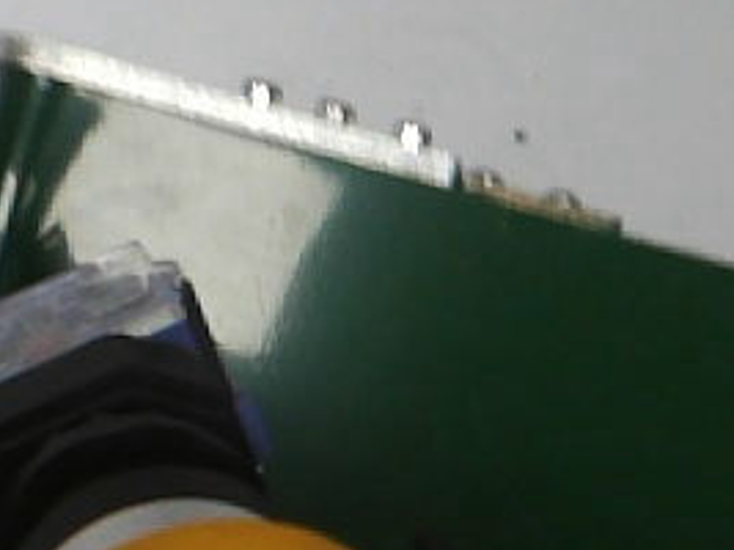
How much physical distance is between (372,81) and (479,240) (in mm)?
75

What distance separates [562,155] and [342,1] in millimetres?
62

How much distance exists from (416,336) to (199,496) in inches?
4.29

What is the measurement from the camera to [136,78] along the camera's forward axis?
0.22 metres

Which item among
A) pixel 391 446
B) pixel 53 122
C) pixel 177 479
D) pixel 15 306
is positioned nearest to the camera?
pixel 177 479

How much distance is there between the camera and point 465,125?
1.015ft

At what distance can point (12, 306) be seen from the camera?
159 millimetres

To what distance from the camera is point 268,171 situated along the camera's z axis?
22.6 cm

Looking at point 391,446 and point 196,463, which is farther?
point 391,446

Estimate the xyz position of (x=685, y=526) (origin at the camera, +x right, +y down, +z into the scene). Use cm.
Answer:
(5.8, 4.6, 25.5)

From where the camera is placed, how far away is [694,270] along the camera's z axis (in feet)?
0.82

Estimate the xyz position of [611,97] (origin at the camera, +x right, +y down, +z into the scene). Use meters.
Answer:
(0.055, -0.040, 0.320)

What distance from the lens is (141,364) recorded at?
0.475 ft

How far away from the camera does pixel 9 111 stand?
215mm

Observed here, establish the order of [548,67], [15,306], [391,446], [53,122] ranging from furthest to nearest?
1. [548,67]
2. [391,446]
3. [53,122]
4. [15,306]

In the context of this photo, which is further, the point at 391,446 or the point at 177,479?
the point at 391,446

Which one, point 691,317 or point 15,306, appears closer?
point 15,306

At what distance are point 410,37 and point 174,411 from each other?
6.96 inches

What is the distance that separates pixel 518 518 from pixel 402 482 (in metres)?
0.02

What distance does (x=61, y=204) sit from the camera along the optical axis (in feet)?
0.71

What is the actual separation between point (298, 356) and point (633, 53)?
0.13m

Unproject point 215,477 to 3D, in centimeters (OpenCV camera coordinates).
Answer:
(-1.5, 2.1, 13.7)

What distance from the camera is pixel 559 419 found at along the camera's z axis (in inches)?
9.69
